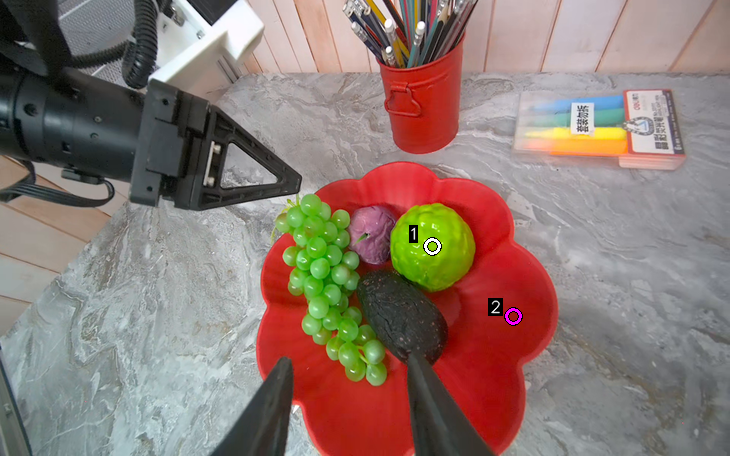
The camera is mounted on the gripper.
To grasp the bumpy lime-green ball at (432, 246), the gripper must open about 7.3 centimeters.
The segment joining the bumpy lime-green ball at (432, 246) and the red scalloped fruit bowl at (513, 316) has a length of 7.8 centimeters.
